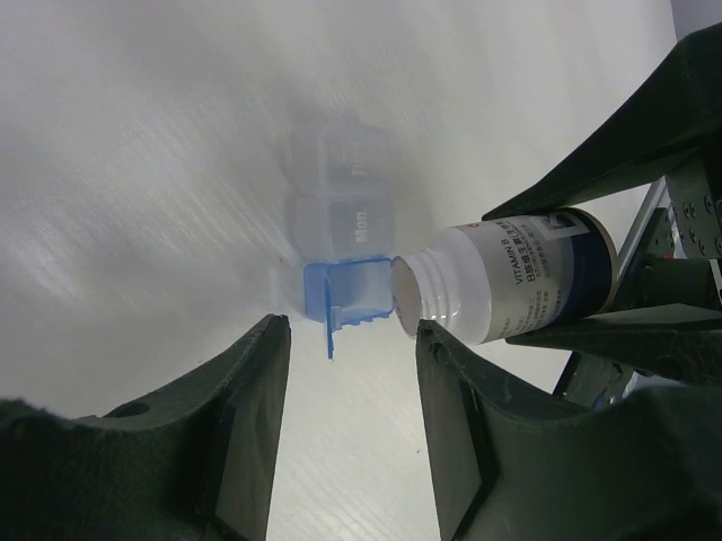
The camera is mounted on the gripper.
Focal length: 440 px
The spot at 599,393 appears at a camera distance of 420 millimetres.
Measured from the camera, the farther of the spot at 54,446 and the spot at 203,130 is the spot at 203,130.
The spot at 366,489 is more remote from the camera than the spot at 573,237 by 60 millimetres.
A string stretched from the spot at 366,489 to the spot at 203,130 would measure 193 millimetres.
